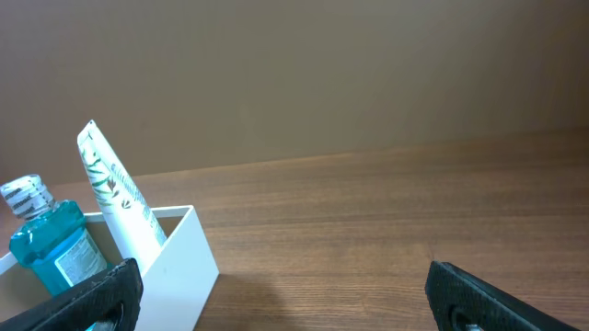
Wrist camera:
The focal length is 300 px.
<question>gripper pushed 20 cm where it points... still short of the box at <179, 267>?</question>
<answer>no</answer>
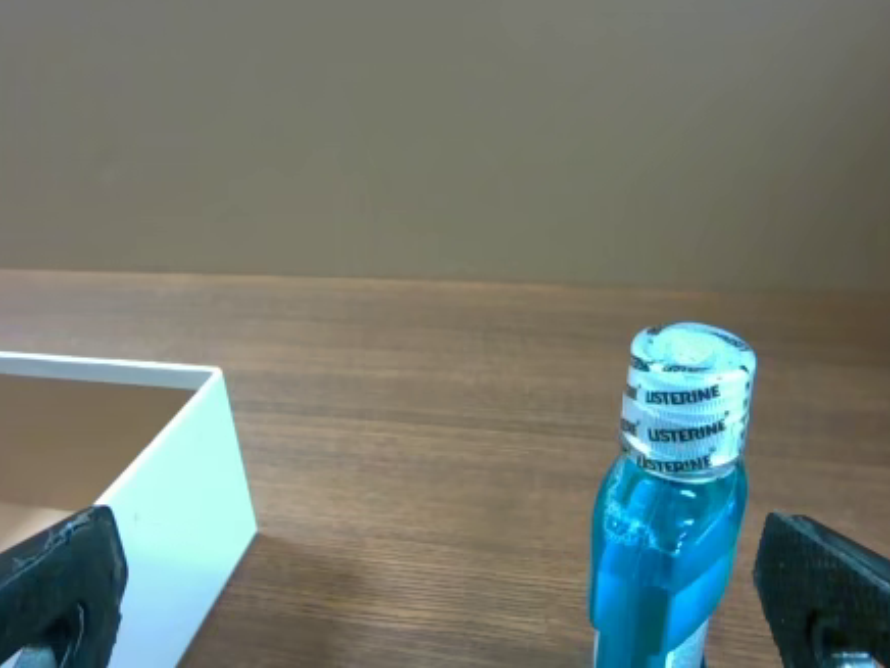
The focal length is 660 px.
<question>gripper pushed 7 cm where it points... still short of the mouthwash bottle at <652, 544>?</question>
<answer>no</answer>
